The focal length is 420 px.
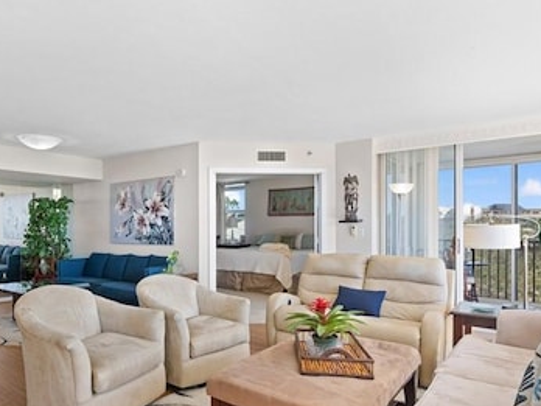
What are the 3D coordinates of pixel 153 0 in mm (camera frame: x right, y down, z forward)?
(-589, -986, 2054)

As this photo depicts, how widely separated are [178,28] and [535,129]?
407cm

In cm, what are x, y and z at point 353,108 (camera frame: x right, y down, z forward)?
(75, -89, 428)

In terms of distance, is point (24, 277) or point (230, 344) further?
point (24, 277)

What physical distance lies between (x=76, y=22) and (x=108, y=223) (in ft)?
15.9

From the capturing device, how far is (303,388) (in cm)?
207

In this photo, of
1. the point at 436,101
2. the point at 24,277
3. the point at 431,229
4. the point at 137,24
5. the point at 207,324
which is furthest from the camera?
the point at 24,277

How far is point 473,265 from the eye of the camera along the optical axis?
6.32 m

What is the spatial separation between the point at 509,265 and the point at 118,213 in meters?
5.91

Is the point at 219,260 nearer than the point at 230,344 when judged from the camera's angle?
No

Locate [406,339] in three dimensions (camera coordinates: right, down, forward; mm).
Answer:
(1031, 1087, 3464)

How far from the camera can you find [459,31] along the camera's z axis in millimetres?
2694

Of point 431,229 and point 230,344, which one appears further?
point 431,229

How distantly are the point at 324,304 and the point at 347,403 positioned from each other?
0.80 m

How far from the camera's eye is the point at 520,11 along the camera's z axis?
2.50 meters

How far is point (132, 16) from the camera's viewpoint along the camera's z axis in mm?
2183

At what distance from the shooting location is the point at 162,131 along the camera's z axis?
4899mm

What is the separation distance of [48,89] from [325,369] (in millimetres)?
2930

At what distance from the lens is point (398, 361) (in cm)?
257

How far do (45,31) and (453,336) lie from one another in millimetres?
3942

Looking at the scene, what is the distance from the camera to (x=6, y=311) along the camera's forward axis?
17.8ft

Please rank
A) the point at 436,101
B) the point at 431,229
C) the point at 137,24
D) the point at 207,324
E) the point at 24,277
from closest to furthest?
the point at 137,24, the point at 207,324, the point at 436,101, the point at 431,229, the point at 24,277

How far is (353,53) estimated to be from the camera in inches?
115
